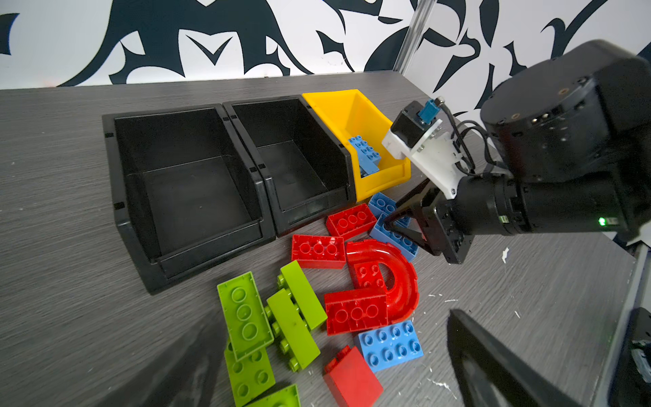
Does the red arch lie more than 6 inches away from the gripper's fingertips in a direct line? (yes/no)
Yes.
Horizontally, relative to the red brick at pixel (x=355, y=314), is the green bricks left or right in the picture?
Left.
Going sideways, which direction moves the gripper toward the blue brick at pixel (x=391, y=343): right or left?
Right.
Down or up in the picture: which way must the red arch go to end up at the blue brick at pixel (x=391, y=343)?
Down.
